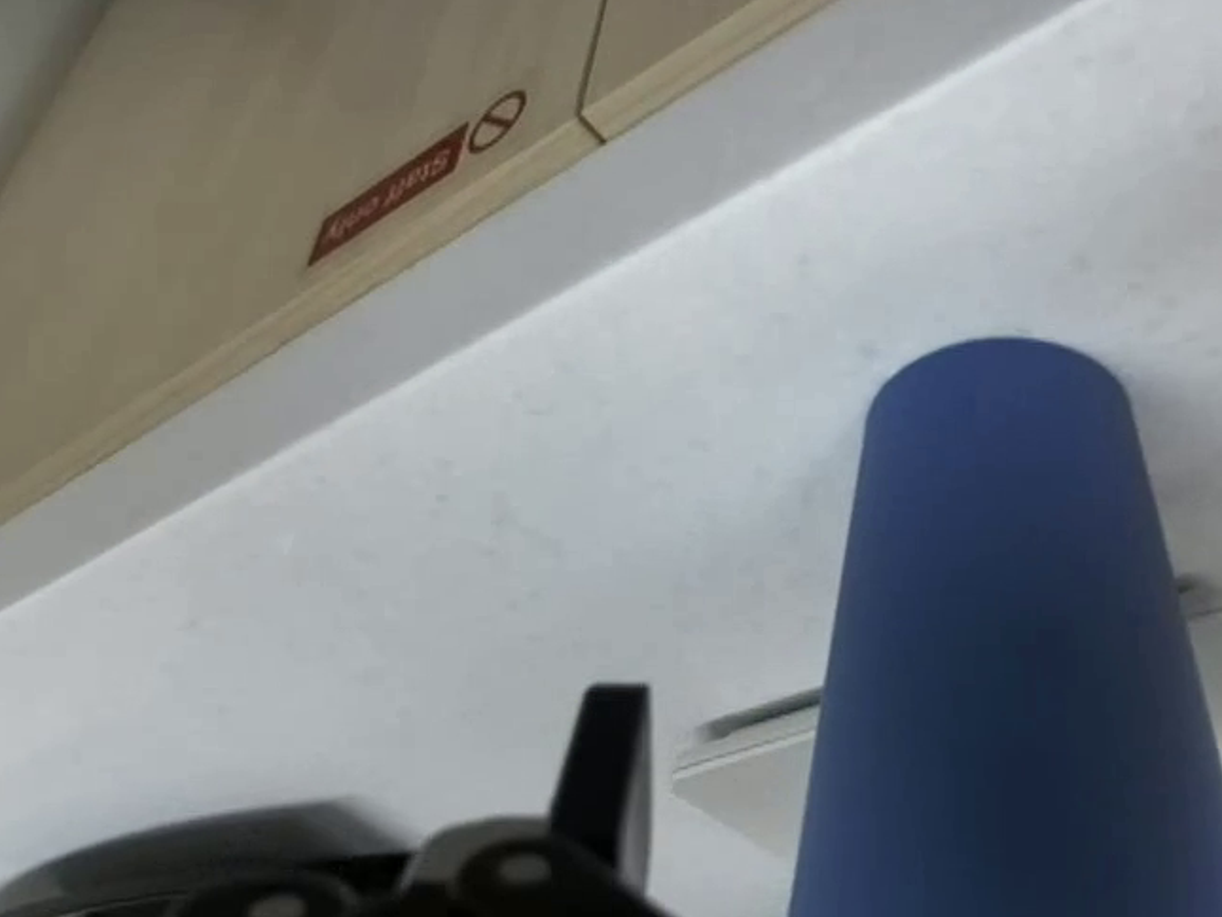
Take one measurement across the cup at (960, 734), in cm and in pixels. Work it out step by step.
True size ≈ 7.1 cm
Opposite edges: (811, 772), (1198, 674)
Size in pixels = sqrt((1198 - 811)^2 + (772 - 674)^2) = 399 px
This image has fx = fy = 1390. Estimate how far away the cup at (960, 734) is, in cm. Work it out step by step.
Distance from the camera = focal length * true size / size in pixels = 1390 * 7.1 / 399 = 24.7 cm
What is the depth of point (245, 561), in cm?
37.3
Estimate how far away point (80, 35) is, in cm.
96.0
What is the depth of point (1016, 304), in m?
0.279
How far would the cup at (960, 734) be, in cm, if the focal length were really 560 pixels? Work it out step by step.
Distance from the camera = focal length * true size / size in pixels = 560 * 7.1 / 399 = 10.0 cm
